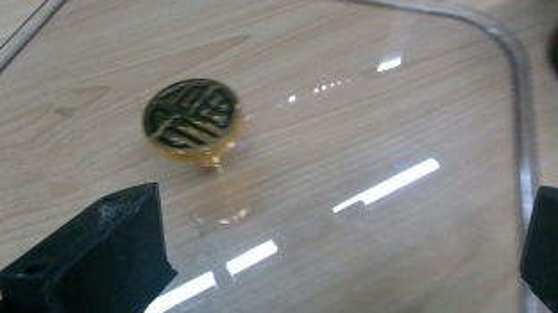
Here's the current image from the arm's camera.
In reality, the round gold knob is 3.2 cm wide.
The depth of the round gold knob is 12.6 cm.
